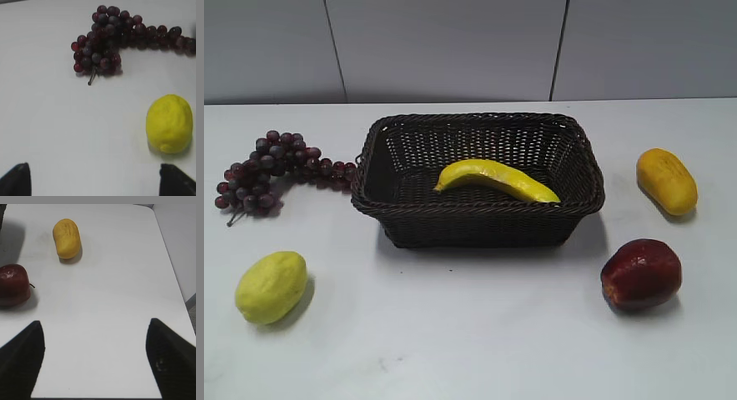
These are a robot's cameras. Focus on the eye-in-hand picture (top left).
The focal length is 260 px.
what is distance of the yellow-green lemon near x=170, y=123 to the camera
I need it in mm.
331 mm.

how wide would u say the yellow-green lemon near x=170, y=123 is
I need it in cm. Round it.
6 cm.

